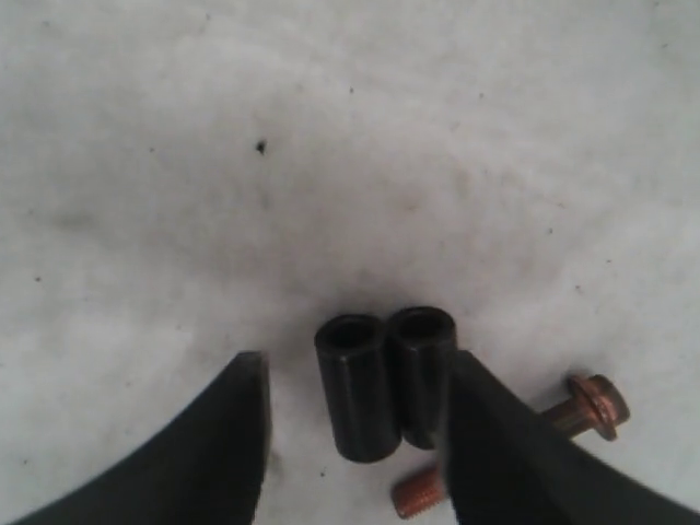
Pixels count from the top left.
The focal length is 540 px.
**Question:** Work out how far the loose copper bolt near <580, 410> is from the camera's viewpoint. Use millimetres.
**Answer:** 160 millimetres

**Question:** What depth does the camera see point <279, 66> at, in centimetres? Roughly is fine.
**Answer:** 11 centimetres

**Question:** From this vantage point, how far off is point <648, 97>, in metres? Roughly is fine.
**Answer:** 0.14 metres

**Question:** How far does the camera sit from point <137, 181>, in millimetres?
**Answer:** 112 millimetres

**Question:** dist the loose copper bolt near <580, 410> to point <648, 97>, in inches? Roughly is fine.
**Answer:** 4 inches

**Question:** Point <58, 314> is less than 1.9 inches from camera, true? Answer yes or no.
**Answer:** No

